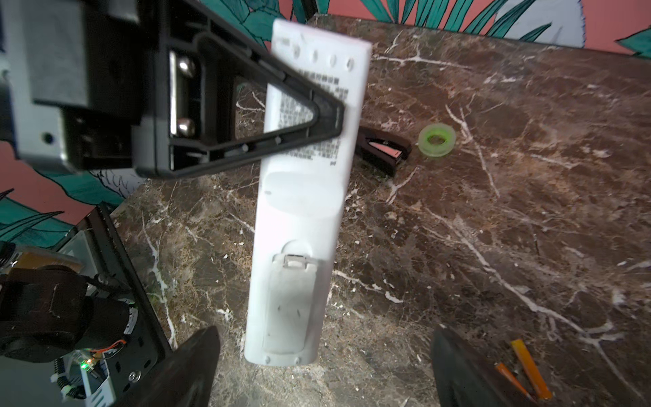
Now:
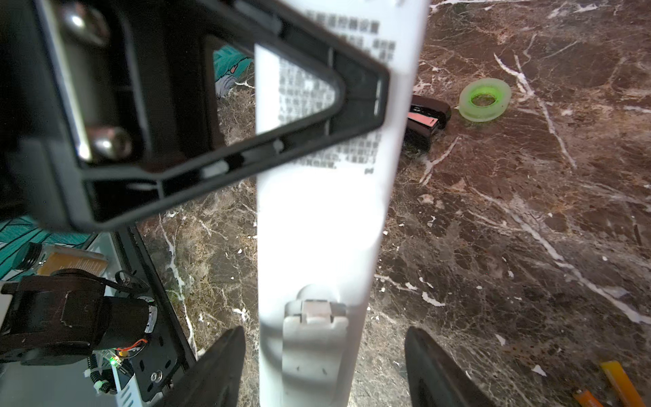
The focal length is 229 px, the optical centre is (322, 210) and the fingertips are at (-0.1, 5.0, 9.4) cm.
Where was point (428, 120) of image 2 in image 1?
[393, 152]
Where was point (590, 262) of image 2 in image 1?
[507, 267]
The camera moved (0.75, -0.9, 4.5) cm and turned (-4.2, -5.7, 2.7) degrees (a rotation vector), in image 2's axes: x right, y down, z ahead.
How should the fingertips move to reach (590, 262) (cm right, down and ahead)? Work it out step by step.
In image 1: (507, 267)
Lens distortion: small
Without the rotation = (507, 267) rotated by (4.2, 5.7, -2.7) degrees = (547, 244)
Disparity in x = 547 - 590 = -43 px
Pixels from centre = 547 - 322 = 225 px
Depth = (focal length × move right - pixels from centre × move ahead) / disparity = (229 × 0.75 - 225 × 4.5) / (-43) = (171.75 - 1012.5) / (-43) = -840.75 / (-43) = 19.6 cm
Right of the camera ≈ 23.1 cm
Down from the camera ≈ 4.1 cm
From the fingertips = (right, down, depth) - fingertips = (23.1, 4.1, 19.6) - (-0.1, 5.0, 9.4) = (23.2, -0.9, 10.2) cm
Is that point where the fingertips would close? no
